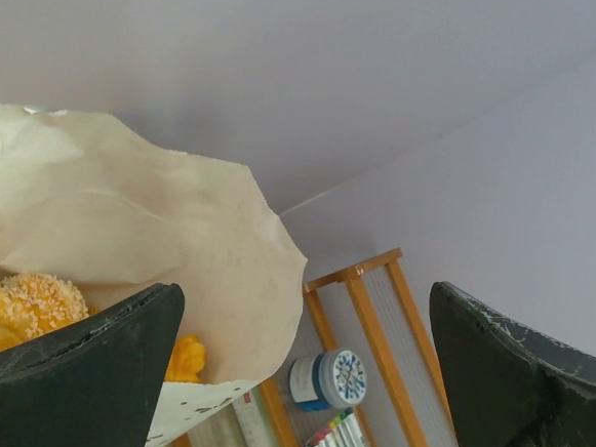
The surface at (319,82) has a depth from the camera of 30.3 cm.
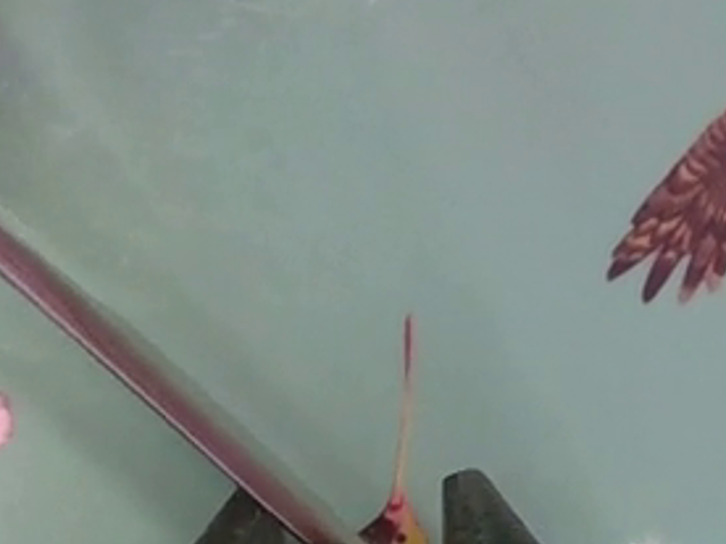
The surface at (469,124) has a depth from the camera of 16.3 cm.
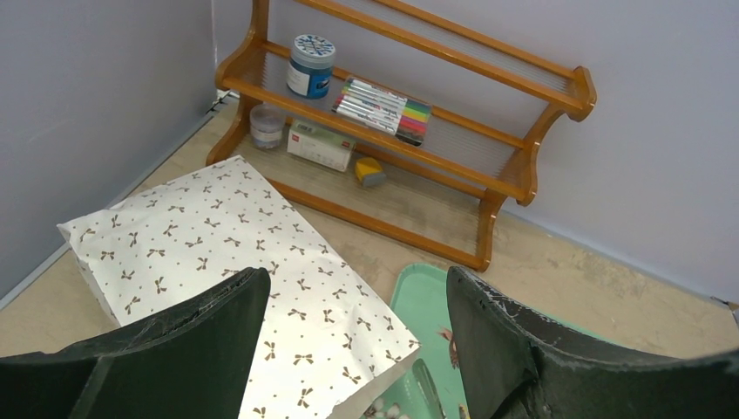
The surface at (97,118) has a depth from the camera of 49.8 cm.
